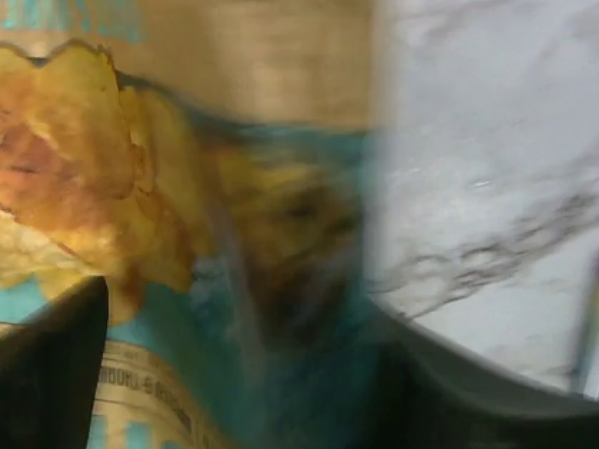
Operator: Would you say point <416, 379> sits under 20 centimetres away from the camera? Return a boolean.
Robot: true
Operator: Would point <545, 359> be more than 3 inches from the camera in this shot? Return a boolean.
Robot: true
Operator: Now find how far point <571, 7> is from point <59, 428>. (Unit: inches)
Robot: 6.7 inches
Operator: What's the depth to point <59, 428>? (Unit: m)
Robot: 0.093 metres
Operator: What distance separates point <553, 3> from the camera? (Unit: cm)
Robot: 16.7 centimetres
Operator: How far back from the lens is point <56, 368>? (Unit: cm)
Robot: 9.2 centimetres
